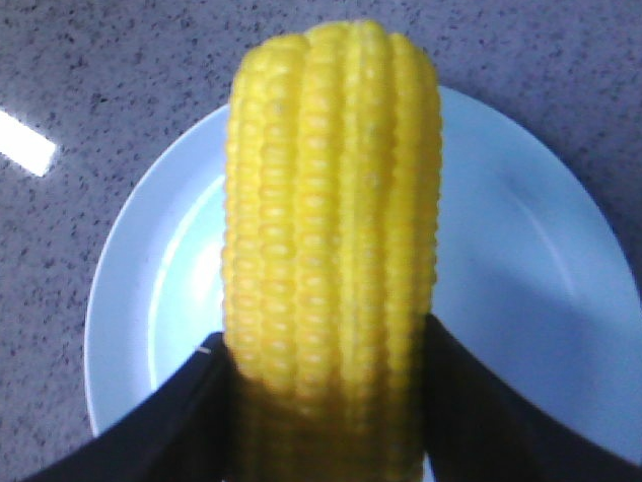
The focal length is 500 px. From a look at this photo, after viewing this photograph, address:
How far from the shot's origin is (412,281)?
93mm

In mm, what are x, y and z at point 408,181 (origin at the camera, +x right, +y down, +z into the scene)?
(16, -11, 92)

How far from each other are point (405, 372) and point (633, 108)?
13.4cm

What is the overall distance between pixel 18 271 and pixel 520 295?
0.204 m

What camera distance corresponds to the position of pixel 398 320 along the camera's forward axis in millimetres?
92

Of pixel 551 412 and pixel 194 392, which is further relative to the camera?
pixel 551 412

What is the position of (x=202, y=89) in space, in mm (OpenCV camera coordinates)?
(-49, -62, 204)

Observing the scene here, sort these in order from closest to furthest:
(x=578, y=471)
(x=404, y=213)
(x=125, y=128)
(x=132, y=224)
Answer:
(x=578, y=471)
(x=404, y=213)
(x=132, y=224)
(x=125, y=128)

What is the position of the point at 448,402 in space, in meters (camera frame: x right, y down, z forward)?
(0.022, 0.028, 0.089)

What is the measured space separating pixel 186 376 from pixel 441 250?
114 mm

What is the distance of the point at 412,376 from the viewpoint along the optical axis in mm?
89

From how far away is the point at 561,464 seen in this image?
2.48 inches

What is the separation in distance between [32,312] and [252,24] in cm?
15.2

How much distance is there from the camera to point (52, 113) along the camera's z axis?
219mm

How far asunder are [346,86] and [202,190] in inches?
4.46

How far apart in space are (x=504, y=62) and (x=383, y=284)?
0.411ft

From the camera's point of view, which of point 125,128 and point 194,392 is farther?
point 125,128

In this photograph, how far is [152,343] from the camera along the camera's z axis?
0.636ft

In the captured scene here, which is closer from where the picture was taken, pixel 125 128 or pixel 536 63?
pixel 536 63

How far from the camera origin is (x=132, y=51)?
0.697 feet

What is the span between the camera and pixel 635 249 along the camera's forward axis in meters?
0.164

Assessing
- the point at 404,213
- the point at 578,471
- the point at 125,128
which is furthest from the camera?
the point at 125,128

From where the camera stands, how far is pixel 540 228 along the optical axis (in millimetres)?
162
